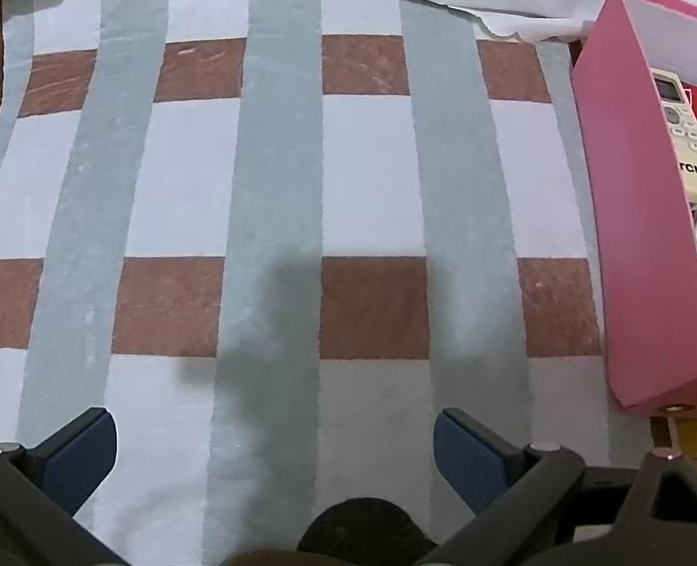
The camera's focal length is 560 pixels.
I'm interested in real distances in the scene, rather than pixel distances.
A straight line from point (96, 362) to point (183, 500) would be 0.108 m long.
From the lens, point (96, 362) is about 0.341 m away.
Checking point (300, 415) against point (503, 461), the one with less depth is point (503, 461).
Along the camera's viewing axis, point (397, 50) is 0.443 m out.
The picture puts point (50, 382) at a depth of 0.334 m.
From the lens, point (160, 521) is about 0.307 m away.
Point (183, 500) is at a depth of 0.312 m.
